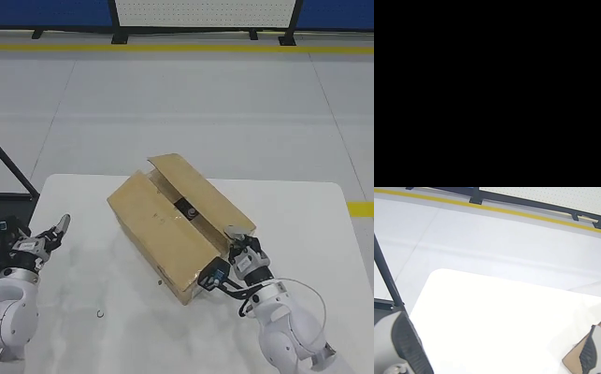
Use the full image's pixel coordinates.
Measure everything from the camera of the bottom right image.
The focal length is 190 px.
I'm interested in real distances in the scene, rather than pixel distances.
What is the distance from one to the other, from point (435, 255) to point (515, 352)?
1.325 m

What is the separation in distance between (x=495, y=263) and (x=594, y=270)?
87.8cm

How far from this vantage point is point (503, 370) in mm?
280

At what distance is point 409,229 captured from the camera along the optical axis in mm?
1724

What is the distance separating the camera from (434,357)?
287 millimetres

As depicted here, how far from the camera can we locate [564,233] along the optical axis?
78.55 inches

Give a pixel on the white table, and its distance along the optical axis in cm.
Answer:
(488,315), 35.9 cm

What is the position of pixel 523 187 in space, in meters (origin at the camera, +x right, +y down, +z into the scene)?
(0.381, -0.970, 2.127)

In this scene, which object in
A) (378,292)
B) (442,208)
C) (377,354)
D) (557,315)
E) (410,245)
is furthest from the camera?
(442,208)

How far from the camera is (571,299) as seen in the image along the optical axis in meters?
0.409

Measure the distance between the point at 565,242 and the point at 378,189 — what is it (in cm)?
204.7

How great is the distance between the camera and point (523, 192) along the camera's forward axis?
2.157m

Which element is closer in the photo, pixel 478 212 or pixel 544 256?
pixel 544 256

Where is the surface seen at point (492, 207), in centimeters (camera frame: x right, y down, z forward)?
(6.3, -78.6, 219.4)

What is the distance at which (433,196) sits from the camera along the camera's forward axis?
7.265 ft

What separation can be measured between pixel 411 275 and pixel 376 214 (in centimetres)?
89.5

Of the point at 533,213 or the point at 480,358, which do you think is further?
the point at 533,213

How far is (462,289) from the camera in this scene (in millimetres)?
403
